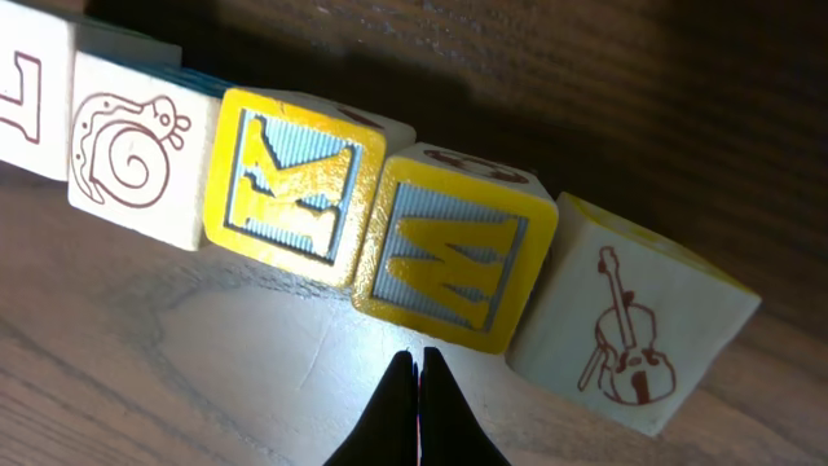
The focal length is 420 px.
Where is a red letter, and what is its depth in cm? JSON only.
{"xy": [26, 110], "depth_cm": 8.1}
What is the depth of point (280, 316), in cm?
11.6
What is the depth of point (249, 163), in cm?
7.3
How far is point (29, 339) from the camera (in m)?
0.136
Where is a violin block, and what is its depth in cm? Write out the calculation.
Pixel: (635, 322)
Edge pixels: (539, 284), (711, 361)
Apparent span = sqrt((711 - 539)**2 + (361 - 284)**2) = 188 px
True span ~ 3.0 cm
Depth = focal length * true span / apparent span = 420 * 3.0 / 188 = 6.7 cm
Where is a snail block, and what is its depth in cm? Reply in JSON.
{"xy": [130, 163], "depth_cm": 7.8}
